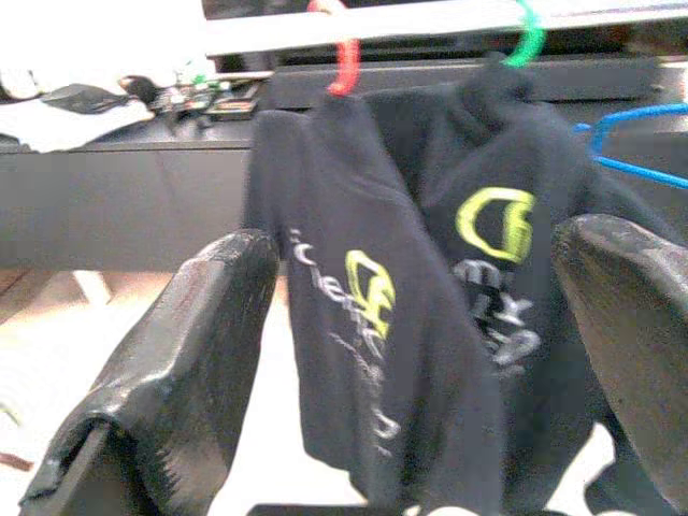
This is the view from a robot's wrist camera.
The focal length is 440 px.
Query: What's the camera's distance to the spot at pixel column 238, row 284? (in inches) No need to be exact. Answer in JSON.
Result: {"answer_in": 3}
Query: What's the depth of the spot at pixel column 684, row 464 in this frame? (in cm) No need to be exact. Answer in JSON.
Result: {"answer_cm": 7}
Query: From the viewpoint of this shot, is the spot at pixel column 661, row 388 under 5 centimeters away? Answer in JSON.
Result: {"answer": false}
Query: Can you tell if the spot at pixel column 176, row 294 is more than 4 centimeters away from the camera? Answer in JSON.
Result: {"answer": true}
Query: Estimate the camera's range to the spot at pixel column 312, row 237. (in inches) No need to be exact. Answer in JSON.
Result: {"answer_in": 16}
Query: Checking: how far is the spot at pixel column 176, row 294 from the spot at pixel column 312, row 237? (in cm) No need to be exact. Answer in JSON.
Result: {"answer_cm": 33}
